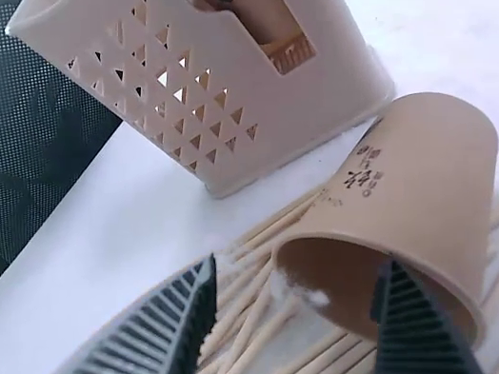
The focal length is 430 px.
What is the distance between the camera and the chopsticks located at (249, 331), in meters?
Roughly 0.228 m
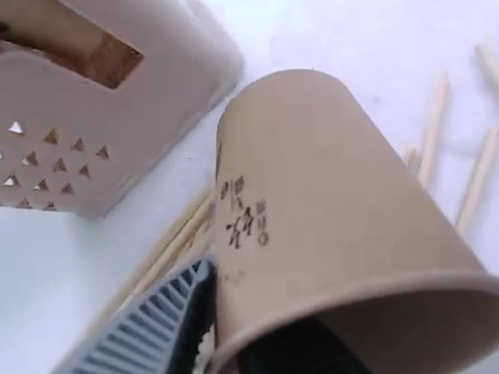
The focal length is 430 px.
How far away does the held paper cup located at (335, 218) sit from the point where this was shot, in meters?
Roughly 0.098 m
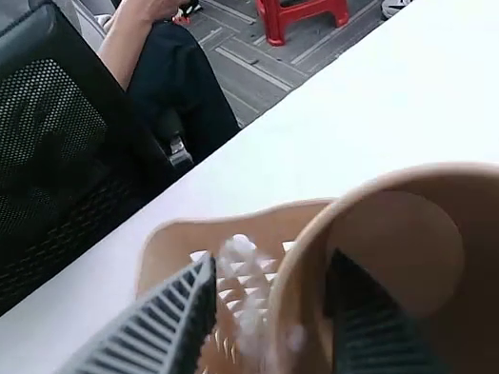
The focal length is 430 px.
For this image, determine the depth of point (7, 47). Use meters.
Roughly 0.327 m
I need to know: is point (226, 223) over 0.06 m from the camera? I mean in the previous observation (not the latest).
Yep
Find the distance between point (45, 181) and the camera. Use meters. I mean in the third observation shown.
Roughly 0.487 m
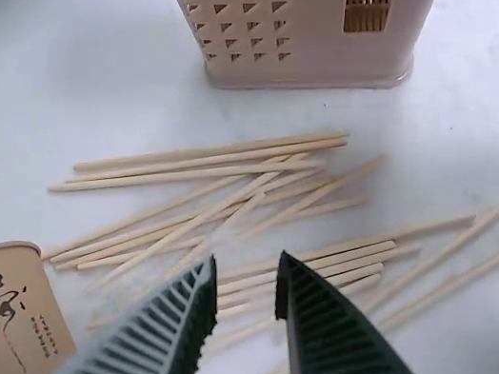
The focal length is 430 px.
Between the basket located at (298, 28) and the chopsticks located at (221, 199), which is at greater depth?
The chopsticks
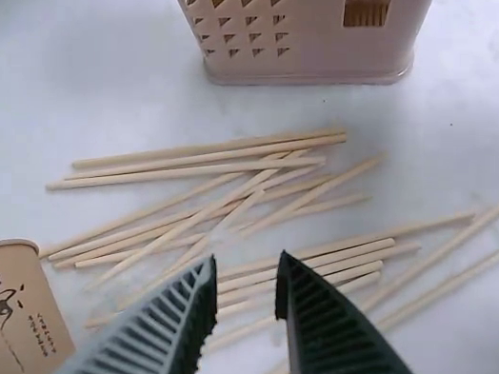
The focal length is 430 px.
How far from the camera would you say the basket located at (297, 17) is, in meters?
Roughly 0.243 m
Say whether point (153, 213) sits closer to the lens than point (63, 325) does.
Nope
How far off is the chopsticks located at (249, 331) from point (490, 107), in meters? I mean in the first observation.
Roughly 0.169 m
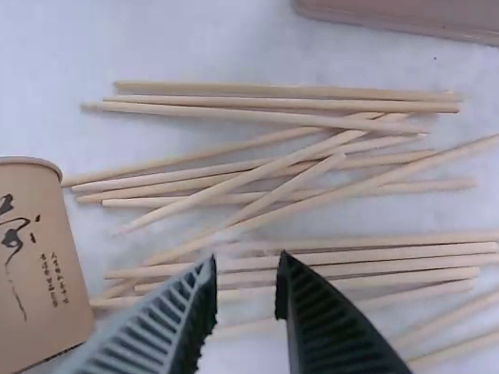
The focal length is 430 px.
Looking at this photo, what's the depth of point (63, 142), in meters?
Roughly 0.257 m
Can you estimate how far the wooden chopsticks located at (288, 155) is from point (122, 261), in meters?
Roughly 0.108 m
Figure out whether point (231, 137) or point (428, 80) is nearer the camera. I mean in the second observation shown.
Point (231, 137)
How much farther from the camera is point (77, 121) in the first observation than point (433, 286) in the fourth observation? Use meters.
0.394 m
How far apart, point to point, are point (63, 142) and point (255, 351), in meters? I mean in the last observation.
Roughly 0.163 m
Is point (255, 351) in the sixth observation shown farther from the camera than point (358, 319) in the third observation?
Yep
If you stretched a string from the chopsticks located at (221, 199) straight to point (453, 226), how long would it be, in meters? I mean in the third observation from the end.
Roughly 0.146 m
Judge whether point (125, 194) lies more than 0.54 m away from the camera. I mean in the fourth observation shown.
Nope
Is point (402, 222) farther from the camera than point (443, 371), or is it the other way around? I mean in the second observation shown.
Point (443, 371)
